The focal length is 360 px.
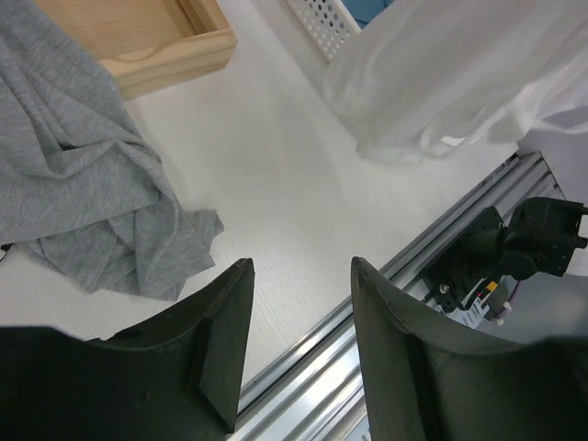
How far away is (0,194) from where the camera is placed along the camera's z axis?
22.1cm

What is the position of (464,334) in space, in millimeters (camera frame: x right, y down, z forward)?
(35, 24, 75)

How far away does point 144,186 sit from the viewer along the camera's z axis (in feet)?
0.965

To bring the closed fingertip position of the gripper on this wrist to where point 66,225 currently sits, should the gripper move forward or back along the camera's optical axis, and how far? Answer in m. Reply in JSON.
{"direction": "forward", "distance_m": 0.113}

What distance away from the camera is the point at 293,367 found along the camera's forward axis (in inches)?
15.00

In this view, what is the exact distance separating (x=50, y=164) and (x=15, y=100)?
0.045 m

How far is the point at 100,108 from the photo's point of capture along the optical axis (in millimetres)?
297

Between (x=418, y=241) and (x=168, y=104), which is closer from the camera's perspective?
(x=168, y=104)

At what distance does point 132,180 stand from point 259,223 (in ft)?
0.472

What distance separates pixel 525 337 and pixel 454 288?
0.177 m

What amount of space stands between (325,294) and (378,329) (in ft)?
1.058

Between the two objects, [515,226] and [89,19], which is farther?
[515,226]

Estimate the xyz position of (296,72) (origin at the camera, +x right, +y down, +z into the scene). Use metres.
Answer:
(-0.003, -0.190, 0.457)

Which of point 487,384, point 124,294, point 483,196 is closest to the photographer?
point 487,384

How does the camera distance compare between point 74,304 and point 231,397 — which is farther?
point 74,304

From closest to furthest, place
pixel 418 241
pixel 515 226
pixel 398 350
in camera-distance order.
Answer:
1. pixel 398 350
2. pixel 515 226
3. pixel 418 241

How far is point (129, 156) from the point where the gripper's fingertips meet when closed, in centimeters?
19.4

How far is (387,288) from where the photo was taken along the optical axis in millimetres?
109

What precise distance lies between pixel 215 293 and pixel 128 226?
0.242 m

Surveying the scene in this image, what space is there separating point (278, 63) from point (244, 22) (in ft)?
0.207

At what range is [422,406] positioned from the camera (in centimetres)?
6.1

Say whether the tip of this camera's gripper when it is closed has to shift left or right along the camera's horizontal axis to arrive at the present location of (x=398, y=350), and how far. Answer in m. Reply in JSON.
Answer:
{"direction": "right", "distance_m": 0.020}

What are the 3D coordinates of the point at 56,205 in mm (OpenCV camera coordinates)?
(-169, -11, 248)

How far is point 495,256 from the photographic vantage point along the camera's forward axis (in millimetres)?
461

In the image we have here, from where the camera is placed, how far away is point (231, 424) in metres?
0.107

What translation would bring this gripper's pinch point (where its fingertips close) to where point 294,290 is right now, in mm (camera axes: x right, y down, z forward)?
(-6, 58, 247)

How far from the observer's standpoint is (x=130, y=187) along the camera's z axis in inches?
11.30
